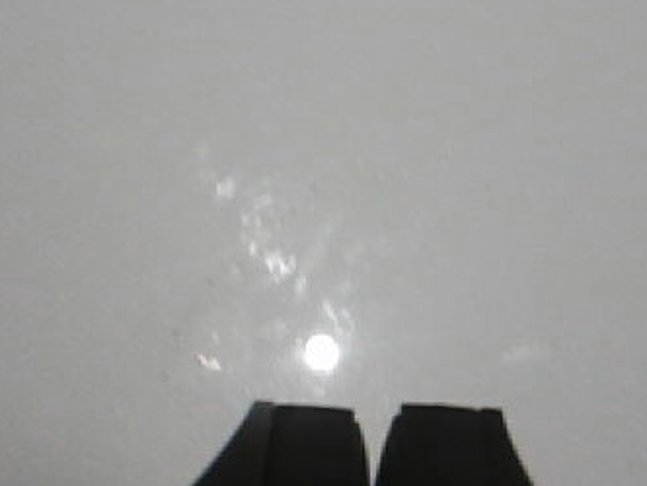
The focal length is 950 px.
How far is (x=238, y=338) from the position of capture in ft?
1.384

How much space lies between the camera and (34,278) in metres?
0.448

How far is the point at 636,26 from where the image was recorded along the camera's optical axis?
0.523 metres

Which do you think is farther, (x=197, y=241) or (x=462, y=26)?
(x=462, y=26)

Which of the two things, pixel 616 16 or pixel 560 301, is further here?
pixel 616 16

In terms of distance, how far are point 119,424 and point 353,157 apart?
0.174 metres

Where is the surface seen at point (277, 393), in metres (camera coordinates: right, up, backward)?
(-0.019, -0.064, -0.405)

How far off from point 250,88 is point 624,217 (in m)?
0.205

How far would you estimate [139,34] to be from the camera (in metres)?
0.544

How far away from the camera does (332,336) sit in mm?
419

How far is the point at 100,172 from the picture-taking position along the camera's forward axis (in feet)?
1.587

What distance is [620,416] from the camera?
0.387 m

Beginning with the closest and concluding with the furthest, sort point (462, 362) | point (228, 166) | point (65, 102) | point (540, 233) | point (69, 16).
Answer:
point (462, 362)
point (540, 233)
point (228, 166)
point (65, 102)
point (69, 16)

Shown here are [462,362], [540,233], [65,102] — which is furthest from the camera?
[65,102]

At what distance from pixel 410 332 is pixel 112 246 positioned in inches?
5.80

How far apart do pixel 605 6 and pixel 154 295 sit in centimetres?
29.8

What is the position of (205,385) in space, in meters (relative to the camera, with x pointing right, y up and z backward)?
(-0.050, -0.060, -0.408)

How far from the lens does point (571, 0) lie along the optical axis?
0.539 meters

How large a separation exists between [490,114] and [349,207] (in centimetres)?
9.4

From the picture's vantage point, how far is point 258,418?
110mm

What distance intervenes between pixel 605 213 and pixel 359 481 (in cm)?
37.5

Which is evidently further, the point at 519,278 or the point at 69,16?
the point at 69,16

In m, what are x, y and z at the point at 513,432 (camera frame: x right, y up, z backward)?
(0.078, -0.077, -0.387)
